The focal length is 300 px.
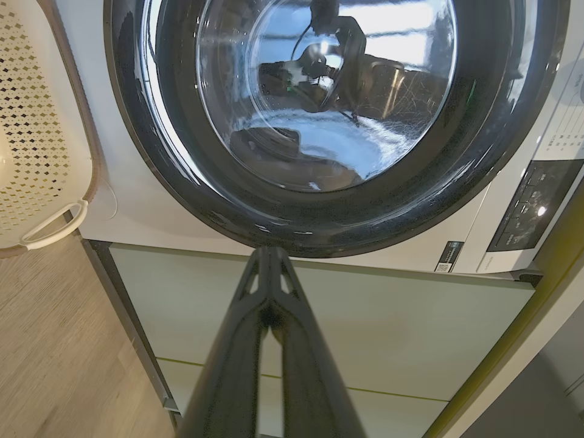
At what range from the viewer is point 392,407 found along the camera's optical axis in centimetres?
76.1

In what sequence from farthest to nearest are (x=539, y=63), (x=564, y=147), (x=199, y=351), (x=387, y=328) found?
(x=199, y=351) → (x=387, y=328) → (x=564, y=147) → (x=539, y=63)

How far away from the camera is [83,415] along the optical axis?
0.633 meters

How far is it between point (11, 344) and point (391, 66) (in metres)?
0.704

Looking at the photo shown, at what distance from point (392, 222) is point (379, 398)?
54.8 centimetres

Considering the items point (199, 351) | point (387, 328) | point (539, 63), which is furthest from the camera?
point (199, 351)

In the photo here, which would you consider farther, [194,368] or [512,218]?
[194,368]

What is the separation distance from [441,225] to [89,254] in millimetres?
684

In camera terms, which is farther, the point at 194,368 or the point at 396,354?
the point at 194,368

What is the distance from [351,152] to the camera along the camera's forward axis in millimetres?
402

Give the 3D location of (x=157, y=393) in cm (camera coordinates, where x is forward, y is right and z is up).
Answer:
(98.2, -45.9, -59.9)

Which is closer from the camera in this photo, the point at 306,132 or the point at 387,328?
the point at 306,132

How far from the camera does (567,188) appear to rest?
0.407 m

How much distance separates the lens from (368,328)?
1.961ft

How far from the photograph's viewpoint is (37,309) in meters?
0.492

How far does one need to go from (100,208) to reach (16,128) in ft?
0.567

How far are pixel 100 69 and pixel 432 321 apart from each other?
668 millimetres

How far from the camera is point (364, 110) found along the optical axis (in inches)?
14.81

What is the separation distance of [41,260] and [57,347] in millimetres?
185

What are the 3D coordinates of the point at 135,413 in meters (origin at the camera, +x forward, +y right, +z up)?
(0.859, -0.472, -0.592)

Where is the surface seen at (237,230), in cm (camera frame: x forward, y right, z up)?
(43.4, -8.0, -1.7)

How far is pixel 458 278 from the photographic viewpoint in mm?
500

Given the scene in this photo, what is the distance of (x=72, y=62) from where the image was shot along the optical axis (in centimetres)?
35.4
